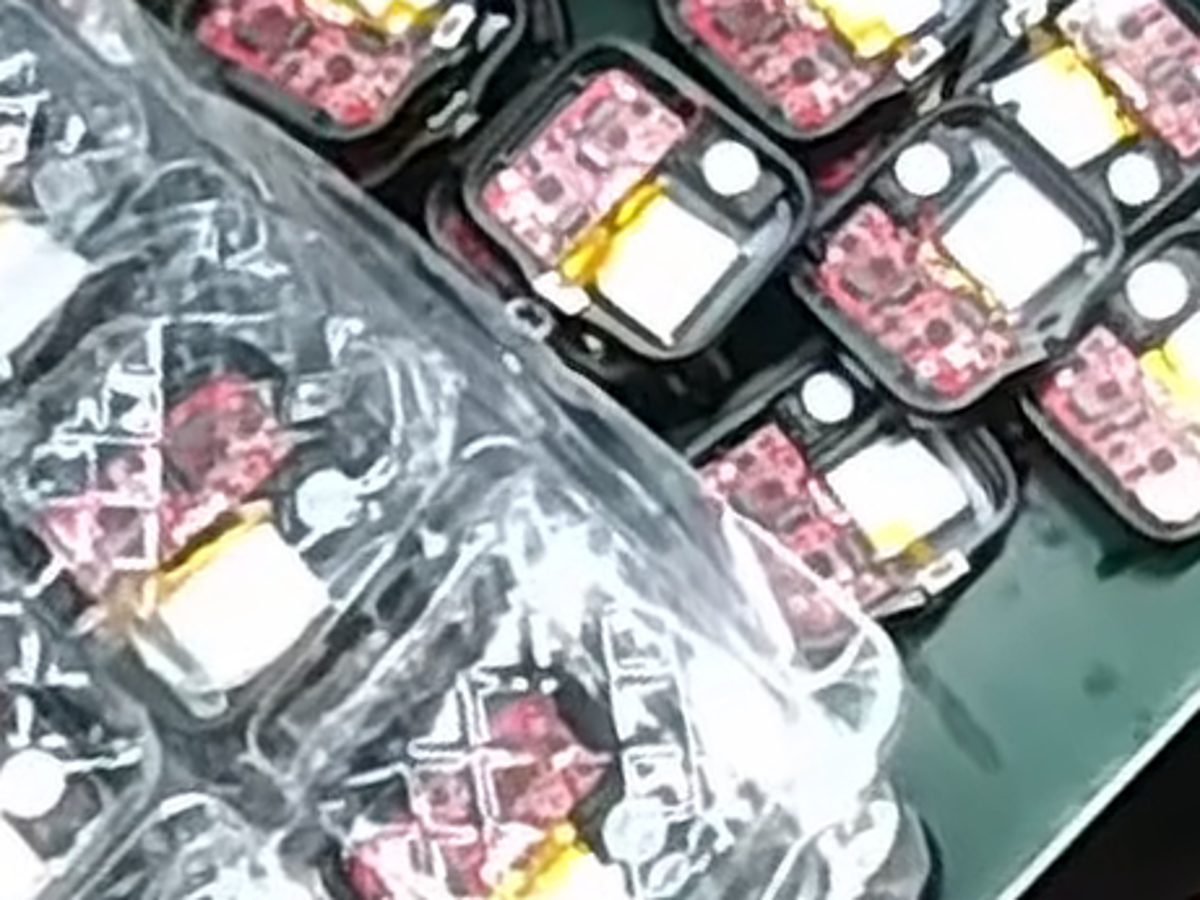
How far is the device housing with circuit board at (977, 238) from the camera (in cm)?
29.8
